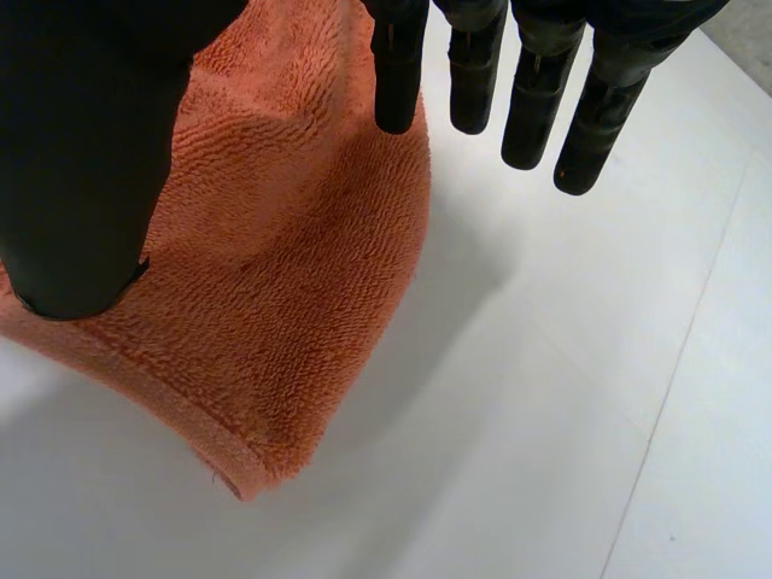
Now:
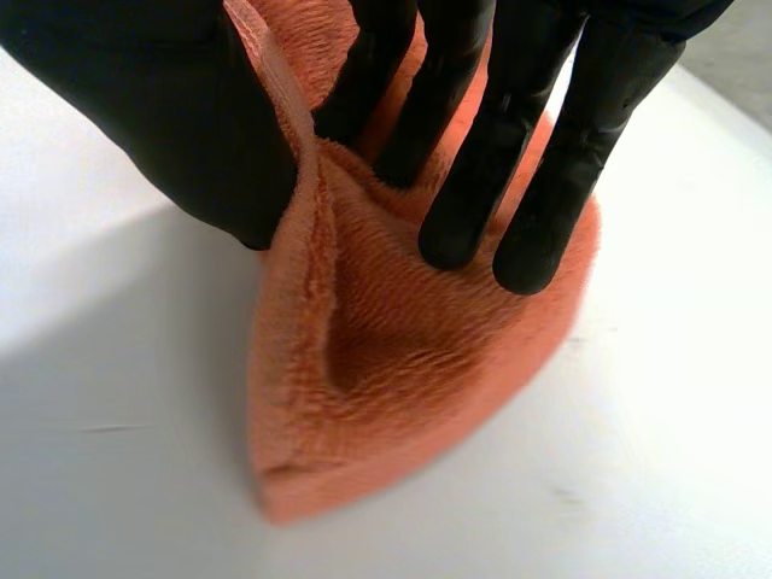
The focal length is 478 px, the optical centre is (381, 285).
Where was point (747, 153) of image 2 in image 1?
[690, 110]
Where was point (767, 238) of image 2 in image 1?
[657, 201]
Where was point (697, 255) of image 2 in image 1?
[552, 213]
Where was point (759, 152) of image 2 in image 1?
[710, 109]
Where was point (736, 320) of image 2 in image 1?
[564, 278]
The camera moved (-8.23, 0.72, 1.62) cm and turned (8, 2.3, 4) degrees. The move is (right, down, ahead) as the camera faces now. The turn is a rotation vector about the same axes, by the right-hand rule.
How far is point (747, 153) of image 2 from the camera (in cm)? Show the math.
Same point in image 1: (690, 110)
Lens distortion: small
With the camera's turn undone = (690, 110) rotated by (-8, -2.3, -4) degrees = (642, 167)
Disparity in x = 642 - 747 = -105 px
Pixels from centre = 642 - 381 = 261 px
Depth = (focal length * move right - pixels from centre * move ahead) / disparity = (478 * (-8.23) - 261 * 1.62) / (-105) = (-3933.94 - 422.82) / (-105) = -4356.76 / (-105) = 41.5 cm
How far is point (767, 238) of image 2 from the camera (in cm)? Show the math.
Same point in image 1: (657, 201)
Lens distortion: small
With the camera's turn undone = (657, 201) rotated by (-8, -2.3, -4) degrees = (624, 252)
Disparity in x = 624 - 767 = -143 px
Pixels from centre = 624 - 381 = 243 px
Depth = (focal length * move right - pixels from centre * move ahead) / disparity = (478 * (-8.23) - 243 * 1.62) / (-143) = (-3933.94 - 393.66) / (-143) = -4327.6 / (-143) = 30.3 cm
